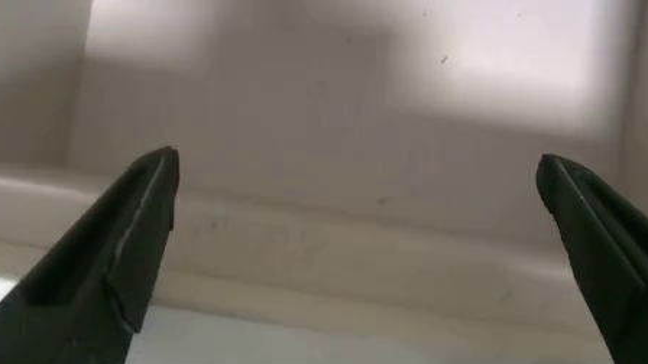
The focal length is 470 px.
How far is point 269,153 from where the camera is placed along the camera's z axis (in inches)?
11.16

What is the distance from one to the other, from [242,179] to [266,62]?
71 millimetres

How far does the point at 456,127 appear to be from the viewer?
0.929 feet

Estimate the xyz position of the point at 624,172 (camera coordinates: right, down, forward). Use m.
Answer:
(0.170, -0.005, 0.265)

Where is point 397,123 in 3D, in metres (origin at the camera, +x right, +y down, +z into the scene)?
(0.044, -0.035, 0.283)

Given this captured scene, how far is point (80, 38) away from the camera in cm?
26.5

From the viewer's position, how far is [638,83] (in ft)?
0.87

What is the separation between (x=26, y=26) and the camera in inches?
8.89

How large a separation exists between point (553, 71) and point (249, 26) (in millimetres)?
183

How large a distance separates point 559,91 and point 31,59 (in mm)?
289

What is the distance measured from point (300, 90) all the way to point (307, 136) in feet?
0.09

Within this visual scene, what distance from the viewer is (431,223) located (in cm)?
28.3

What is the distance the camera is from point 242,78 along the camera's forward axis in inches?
11.10

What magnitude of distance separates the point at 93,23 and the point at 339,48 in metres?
0.14

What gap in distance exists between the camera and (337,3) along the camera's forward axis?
0.28 metres

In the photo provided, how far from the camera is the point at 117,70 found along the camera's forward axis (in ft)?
0.91

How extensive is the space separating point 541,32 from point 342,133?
5.26 inches

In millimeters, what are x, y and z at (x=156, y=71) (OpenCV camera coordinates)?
(-99, -66, 280)
